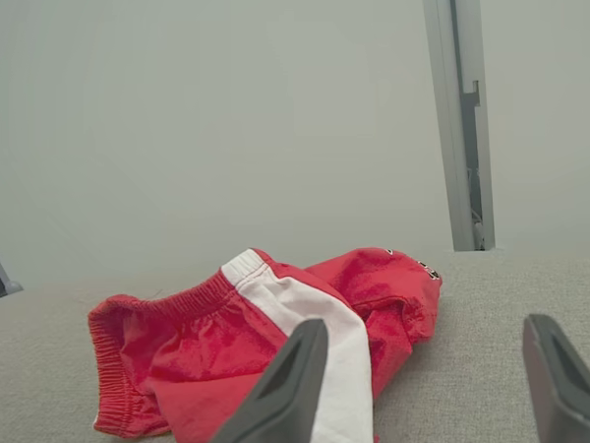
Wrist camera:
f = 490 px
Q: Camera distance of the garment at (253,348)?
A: 27.1 cm
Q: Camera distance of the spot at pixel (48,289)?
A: 66.0 cm
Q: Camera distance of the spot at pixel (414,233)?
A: 78.9 cm
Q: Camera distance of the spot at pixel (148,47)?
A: 85.5 cm
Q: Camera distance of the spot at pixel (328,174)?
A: 81.0 cm
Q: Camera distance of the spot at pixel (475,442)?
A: 22.2 cm
